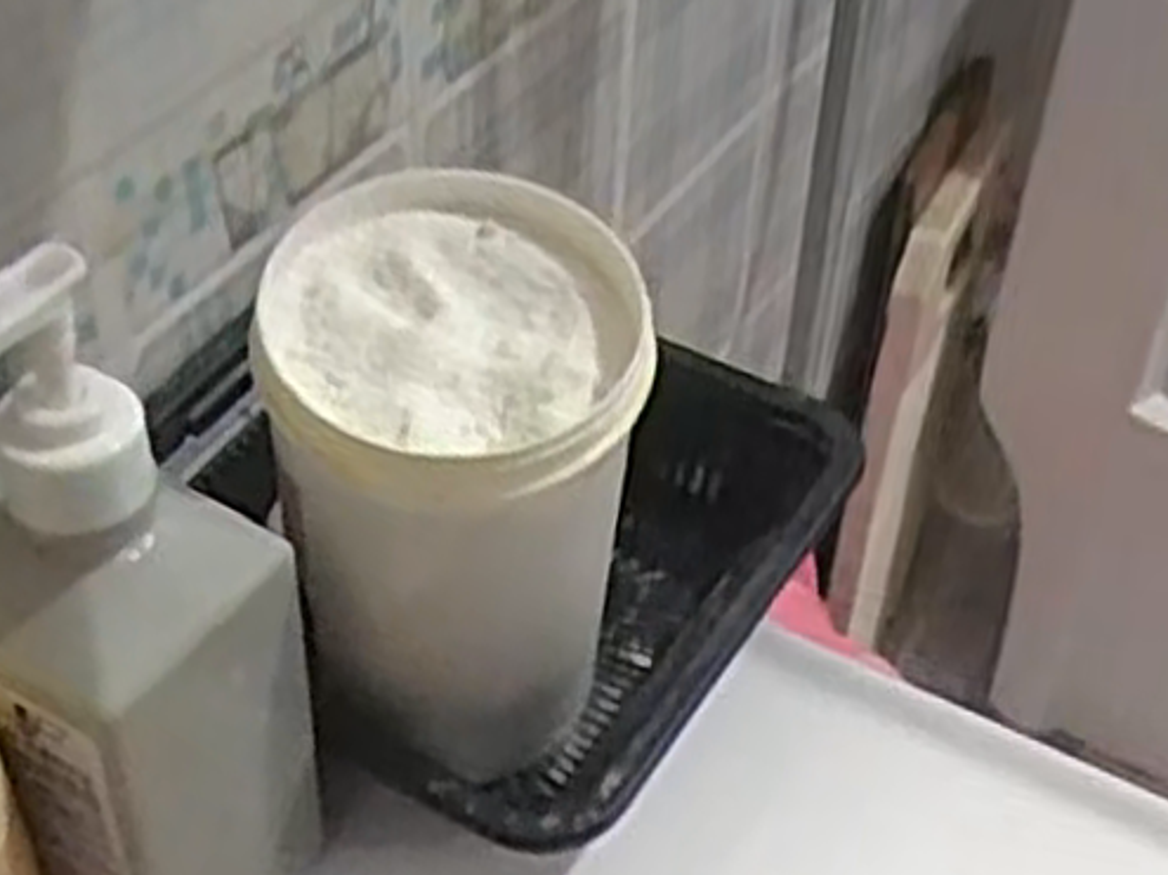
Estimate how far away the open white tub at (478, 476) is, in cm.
46.3
